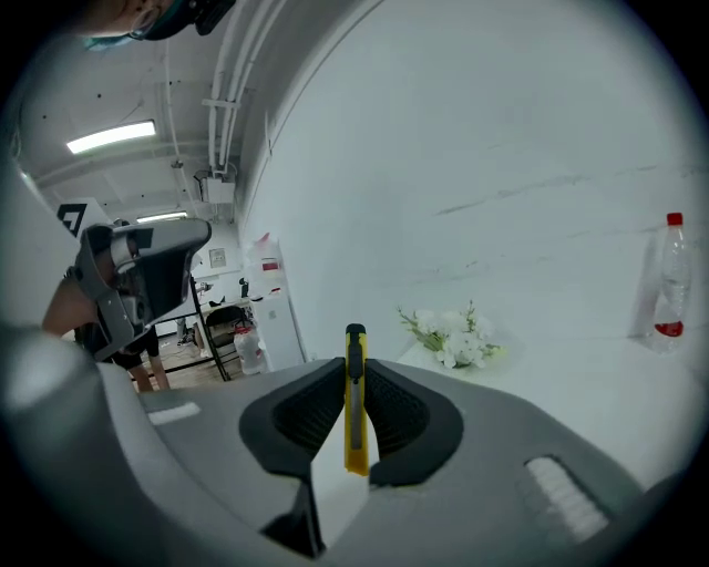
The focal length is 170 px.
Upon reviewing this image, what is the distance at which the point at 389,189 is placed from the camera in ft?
1.477

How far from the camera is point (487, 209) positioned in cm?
27.8

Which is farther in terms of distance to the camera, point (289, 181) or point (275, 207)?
point (275, 207)

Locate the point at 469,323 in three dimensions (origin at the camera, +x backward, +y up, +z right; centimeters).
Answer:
(-26.5, -8.2, 20.7)

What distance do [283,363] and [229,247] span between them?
4600 mm

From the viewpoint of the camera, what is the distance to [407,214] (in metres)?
0.427

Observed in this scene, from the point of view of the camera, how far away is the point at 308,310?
1053 mm

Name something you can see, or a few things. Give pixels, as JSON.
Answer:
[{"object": "yellow utility knife", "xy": [356, 400]}]

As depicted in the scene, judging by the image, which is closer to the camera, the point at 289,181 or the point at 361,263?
the point at 361,263

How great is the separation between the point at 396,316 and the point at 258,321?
1.092m

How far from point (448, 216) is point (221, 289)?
5.504 metres

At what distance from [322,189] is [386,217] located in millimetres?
388

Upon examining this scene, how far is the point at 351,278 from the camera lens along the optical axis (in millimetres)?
655

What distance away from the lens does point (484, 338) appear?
0.226 metres

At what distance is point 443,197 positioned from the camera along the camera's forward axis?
0.344 m

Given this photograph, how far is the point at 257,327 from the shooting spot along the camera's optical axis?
3.995ft

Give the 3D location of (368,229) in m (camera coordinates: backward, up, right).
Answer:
(-0.543, 0.165, 0.044)
